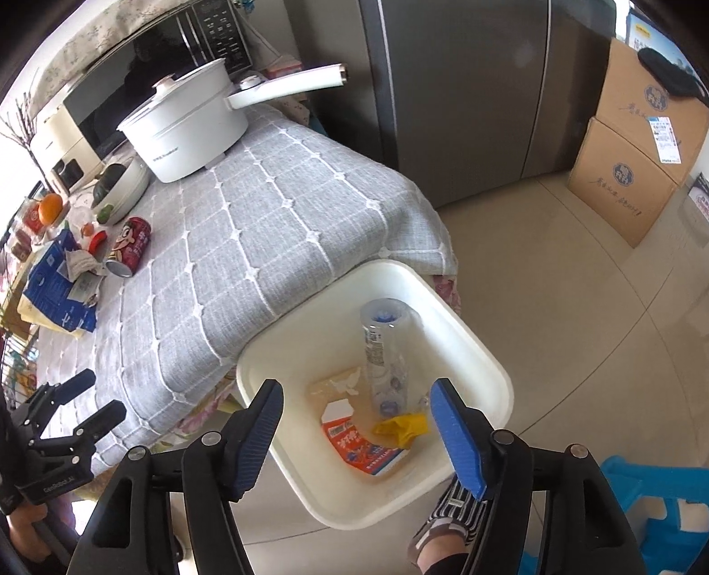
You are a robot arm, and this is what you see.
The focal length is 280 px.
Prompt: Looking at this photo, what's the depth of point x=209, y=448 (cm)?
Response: Roughly 6.4 cm.

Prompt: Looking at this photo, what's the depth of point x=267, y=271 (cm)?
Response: Roughly 26.2 cm.

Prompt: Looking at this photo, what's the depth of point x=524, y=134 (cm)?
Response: Roughly 52.7 cm.

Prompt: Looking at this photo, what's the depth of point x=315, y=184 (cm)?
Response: Roughly 32.1 cm.

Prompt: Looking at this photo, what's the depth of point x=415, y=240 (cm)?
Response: Roughly 30.2 cm.

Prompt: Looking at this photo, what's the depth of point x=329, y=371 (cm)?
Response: Roughly 40.9 cm.

